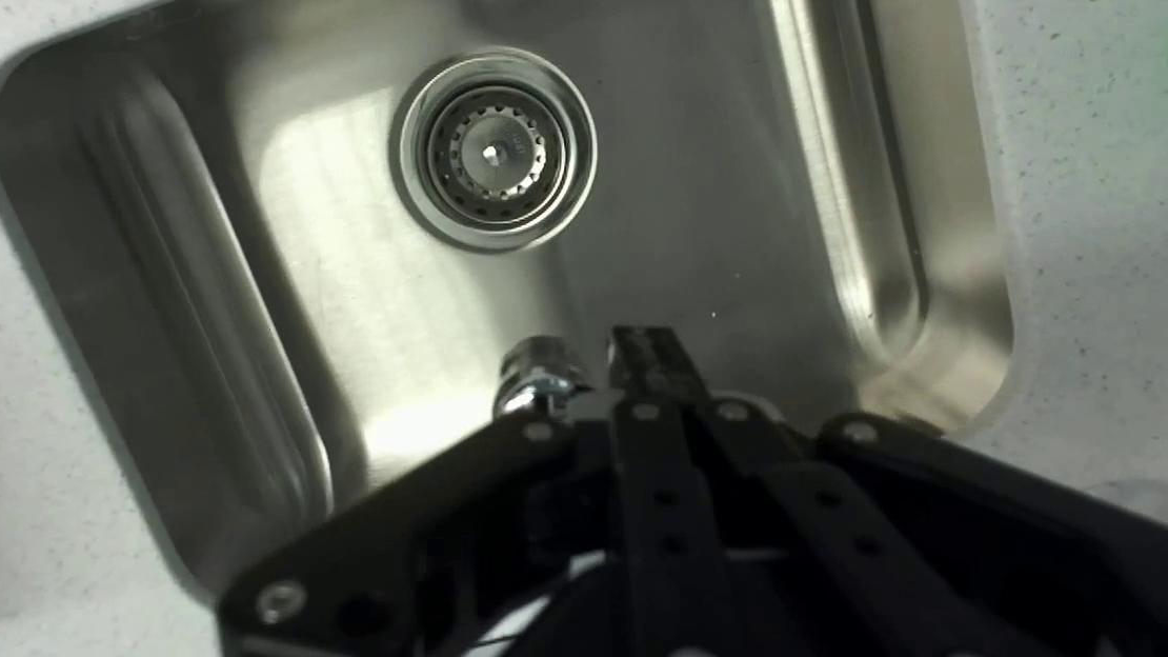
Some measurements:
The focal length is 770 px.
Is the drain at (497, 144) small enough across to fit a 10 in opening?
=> yes
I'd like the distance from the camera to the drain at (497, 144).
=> about 47 cm
